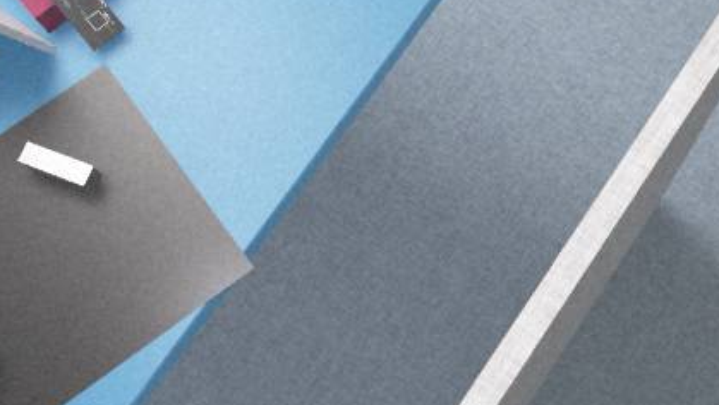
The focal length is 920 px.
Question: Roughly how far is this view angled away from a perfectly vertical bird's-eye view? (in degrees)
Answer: 20

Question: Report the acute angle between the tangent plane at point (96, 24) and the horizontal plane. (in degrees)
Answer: 34

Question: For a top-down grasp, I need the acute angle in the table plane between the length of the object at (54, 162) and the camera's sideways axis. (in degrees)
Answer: 23

